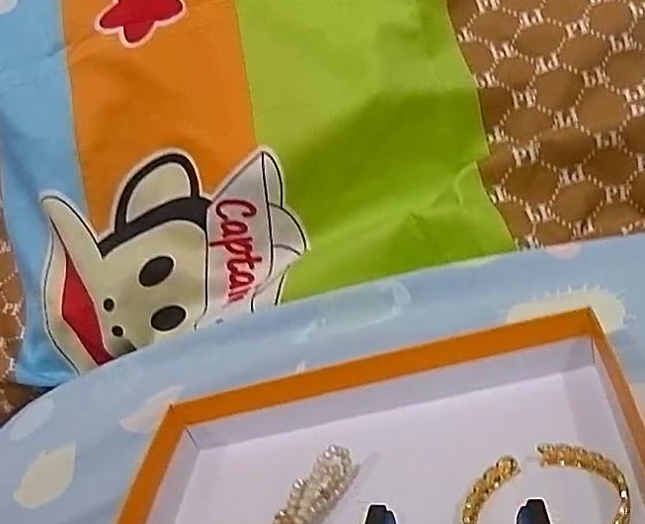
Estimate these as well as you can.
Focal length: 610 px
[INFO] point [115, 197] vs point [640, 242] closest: point [640, 242]
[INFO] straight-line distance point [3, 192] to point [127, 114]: 15.3 cm
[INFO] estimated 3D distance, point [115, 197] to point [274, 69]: 14.1 cm
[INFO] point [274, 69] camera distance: 41.2 cm
